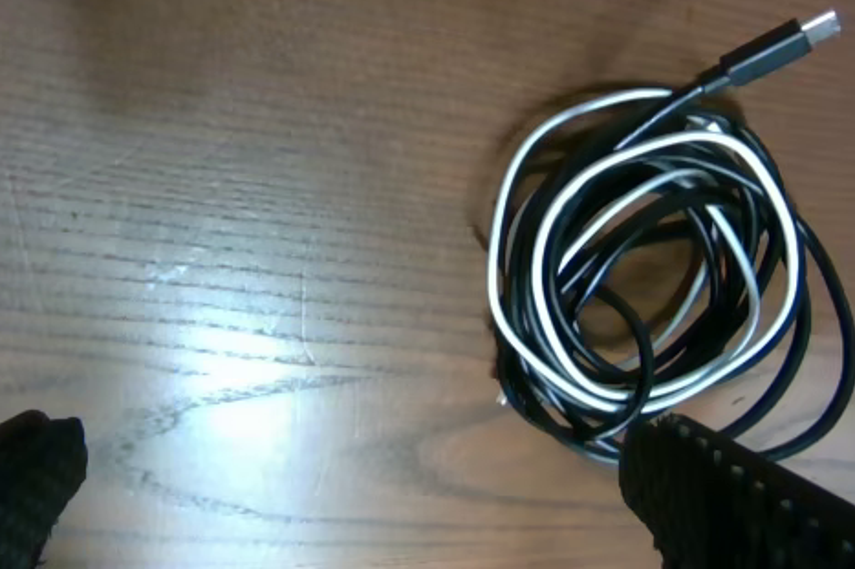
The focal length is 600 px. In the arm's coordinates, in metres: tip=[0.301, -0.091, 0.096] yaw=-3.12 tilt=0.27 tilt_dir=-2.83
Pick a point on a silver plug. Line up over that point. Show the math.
Silver plug: pixel (811, 32)
Spot straight below the gripper: (264, 224)
Offset right in the image ≈ 0.134 m
Offset up in the image ≈ 0.061 m
Image right, in the arm's axes = (cos(yaw), sin(yaw)) = (cos(-3.12), sin(-3.12)) = (-1.000, -0.022)
Image up, in the arm's axes = (-sin(yaw), cos(yaw)) = (0.022, -1.000)
Move = offset right · image right + offset up · image up = 0.134 · (-1.000, -0.022) + 0.061 · (0.022, -1.000) = (-0.133, -0.064) m
New position = tip + move = (0.301, -0.091) + (-0.133, -0.064) = (0.168, -0.155) m
Distance to move = √((-0.133)² + (-0.064)²) = 0.148 m
Already lined up (within 0.02 m)? 0.148 ≥ 0.02, so no
